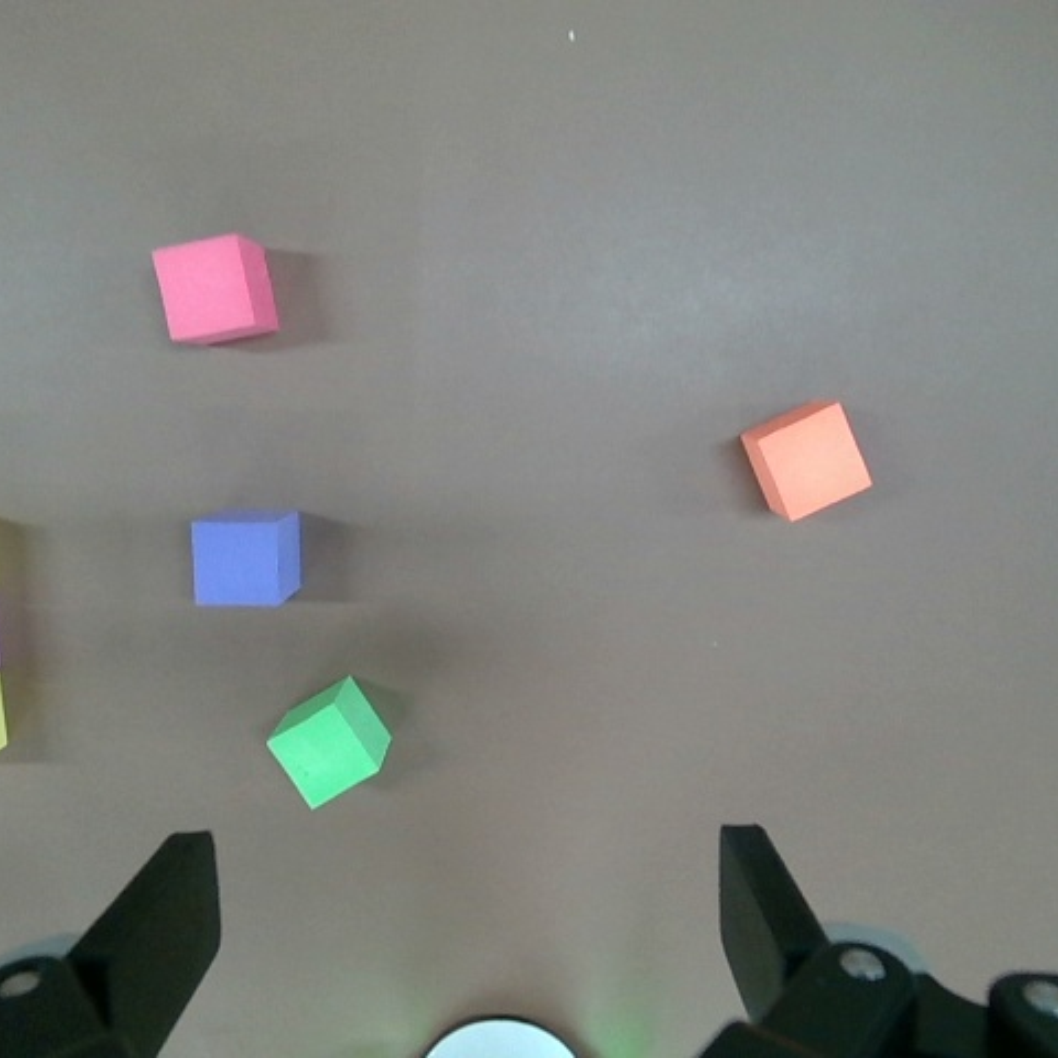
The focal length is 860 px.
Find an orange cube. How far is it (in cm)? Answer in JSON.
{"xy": [807, 457], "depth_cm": 57.3}
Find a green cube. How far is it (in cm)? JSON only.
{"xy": [331, 739], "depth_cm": 60.9}
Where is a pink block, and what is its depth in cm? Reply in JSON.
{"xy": [214, 281], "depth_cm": 56.0}
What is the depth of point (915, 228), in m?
0.60
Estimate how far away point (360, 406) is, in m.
0.63
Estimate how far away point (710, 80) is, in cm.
58.9
